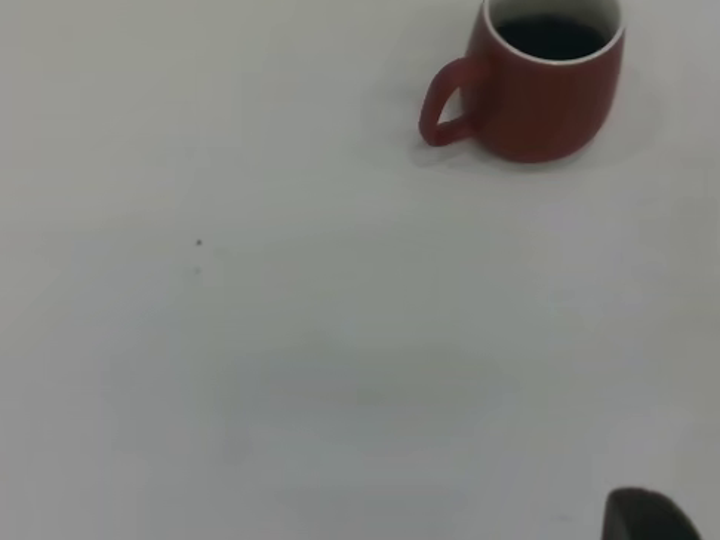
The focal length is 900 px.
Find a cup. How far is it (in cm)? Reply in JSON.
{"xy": [550, 91], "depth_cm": 50.6}
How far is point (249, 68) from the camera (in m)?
0.613
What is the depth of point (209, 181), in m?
0.572
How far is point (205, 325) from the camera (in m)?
0.526
